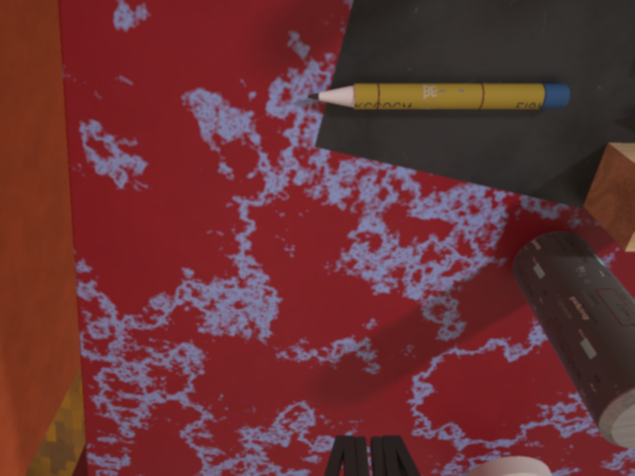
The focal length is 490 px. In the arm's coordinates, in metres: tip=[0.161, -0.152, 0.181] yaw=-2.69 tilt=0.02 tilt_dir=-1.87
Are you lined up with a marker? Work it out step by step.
Marker: pixel (447, 96)
Going straight down, the gripper lands at: (331, 103)
Gap right in the image ≈ 0.063 m
Gap up in the image ≈ 0.007 m
Image right, in the arm's axes = (cos(yaw), sin(yaw)) = (cos(-2.69), sin(-2.69)) = (-0.900, -0.436)
Image up, in the arm's axes = (-sin(yaw), cos(yaw)) = (0.436, -0.900)
Move = gap right × image right + gap up × image up = 0.063 × (-0.900, -0.436) + 0.007 × (0.436, -0.900) = (-0.054, -0.034) m
Target = tip + move = (0.161, -0.152) + (-0.054, -0.034) = (0.107, -0.186) m
Distance to move = √((-0.054)² + (-0.034)²) = 0.064 m
Lined up (within 0.02 m)? 0.064 ≥ 0.02, so no
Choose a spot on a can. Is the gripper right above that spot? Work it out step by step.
Can: pixel (584, 325)
Going straight down, the gripper lands at: (331, 103)
Gap right in the image ≈ 0.136 m
Gap up in the image ≈ -0.097 m
Image right, in the arm's axes = (cos(yaw), sin(yaw)) = (cos(-2.69), sin(-2.69)) = (-0.900, -0.436)
Image up, in the arm's axes = (-sin(yaw), cos(yaw)) = (0.436, -0.900)
Move = gap right × image right + gap up × image up = 0.136 × (-0.900, -0.436) + (-0.097) × (0.436, -0.900) = (-0.165, 0.028) m
Target = tip + move = (0.161, -0.152) + (-0.165, 0.028) = (-0.004, -0.124) m
Distance to move = √((-0.165)² + 0.028²) = 0.167 m
Lined up (within 0.02 m)? 0.167 ≥ 0.02, so no
